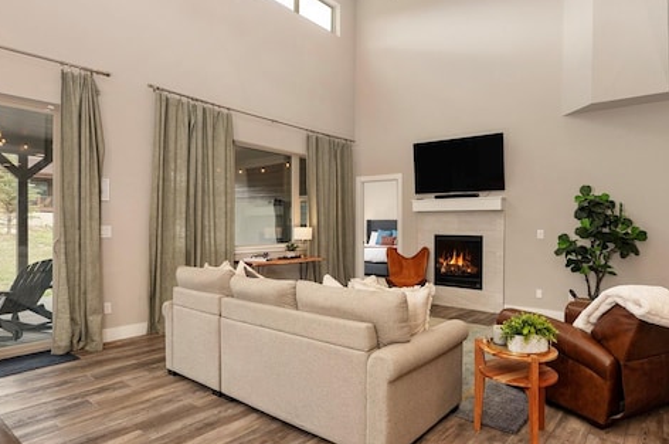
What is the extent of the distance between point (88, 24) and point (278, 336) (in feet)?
12.7

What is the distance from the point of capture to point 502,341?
2473 millimetres

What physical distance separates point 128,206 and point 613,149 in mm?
5760

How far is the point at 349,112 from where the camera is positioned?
297 inches

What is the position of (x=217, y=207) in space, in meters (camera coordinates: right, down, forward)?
(-1.45, -0.19, 5.50)

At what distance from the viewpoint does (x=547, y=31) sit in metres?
5.32

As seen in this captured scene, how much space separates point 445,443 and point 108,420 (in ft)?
7.02

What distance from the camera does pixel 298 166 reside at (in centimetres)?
692

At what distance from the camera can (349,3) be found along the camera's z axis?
7.46 metres

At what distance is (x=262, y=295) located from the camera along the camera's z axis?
2924 millimetres

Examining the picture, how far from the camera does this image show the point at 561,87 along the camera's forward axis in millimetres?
5217

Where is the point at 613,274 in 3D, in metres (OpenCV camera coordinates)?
(3.39, 0.64, 4.83)

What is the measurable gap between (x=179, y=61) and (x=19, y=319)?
3.17 meters

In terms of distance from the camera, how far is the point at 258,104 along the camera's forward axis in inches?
239

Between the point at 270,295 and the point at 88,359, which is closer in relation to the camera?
the point at 270,295

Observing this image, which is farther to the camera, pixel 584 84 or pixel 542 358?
pixel 584 84

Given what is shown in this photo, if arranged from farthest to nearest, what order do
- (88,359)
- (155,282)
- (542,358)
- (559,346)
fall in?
(155,282), (88,359), (559,346), (542,358)

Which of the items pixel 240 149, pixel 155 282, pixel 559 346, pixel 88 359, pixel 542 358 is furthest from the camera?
pixel 240 149

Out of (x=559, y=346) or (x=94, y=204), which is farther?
(x=94, y=204)

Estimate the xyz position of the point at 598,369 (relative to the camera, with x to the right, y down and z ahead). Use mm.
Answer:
(1633, 906, 2482)

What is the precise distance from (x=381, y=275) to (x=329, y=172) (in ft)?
7.91

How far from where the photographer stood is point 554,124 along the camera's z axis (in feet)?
17.5

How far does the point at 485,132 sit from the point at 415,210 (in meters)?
1.60
